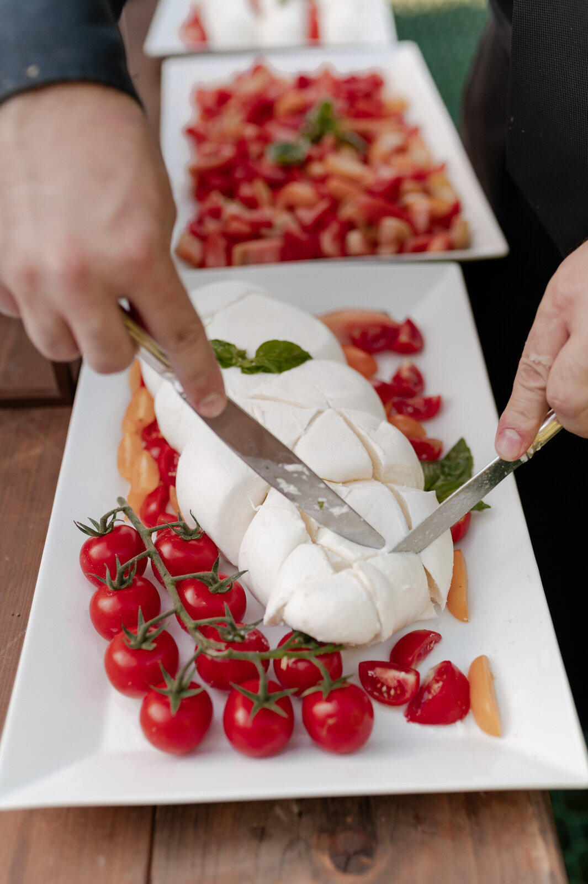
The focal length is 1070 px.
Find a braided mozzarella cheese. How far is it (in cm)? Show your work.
Pixel: (332, 452)
Edges: (207, 287), (385, 637)
Size in the image = √((385 − 207)² + (637 − 287)²) = 393 px
Actual size ≈ 20.9 cm
Depth = focal length × actual size / size in the image = 1070 × 20.9 / 393 = 56.9 cm
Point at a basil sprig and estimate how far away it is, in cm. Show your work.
Pixel: (262, 357)
Edges: (215, 354), (311, 358)
Size in the image = √((311 − 215)² + (358 − 354)²) = 96 px
Actual size ≈ 5.7 cm
Depth = focal length × actual size / size in the image = 1070 × 5.7 / 96 = 63.5 cm
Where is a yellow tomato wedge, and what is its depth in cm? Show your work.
Pixel: (484, 696)
Edges: (477, 657), (491, 736)
Size in the image = √((491 − 477)² + (736 − 657)²) = 80 px
Actual size ≈ 3.9 cm
Depth = focal length × actual size / size in the image = 1070 × 3.9 / 80 = 52.2 cm
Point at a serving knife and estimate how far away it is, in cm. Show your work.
Pixel: (266, 453)
Edges: (122, 312), (381, 547)
Size in the image = √((381 − 122)² + (547 − 312)²) = 350 px
Actual size ≈ 17.2 cm
Depth = focal length × actual size / size in the image = 1070 × 17.2 / 350 = 52.6 cm
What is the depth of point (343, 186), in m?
0.910
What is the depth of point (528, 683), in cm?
52.1
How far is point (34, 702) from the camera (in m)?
0.510
